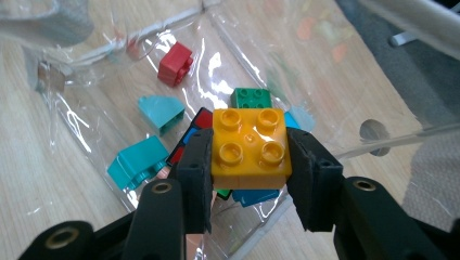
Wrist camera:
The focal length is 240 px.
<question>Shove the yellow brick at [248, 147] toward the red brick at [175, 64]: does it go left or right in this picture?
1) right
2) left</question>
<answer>2) left</answer>
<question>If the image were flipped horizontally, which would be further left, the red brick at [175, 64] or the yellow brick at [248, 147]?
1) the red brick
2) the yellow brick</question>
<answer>2) the yellow brick</answer>
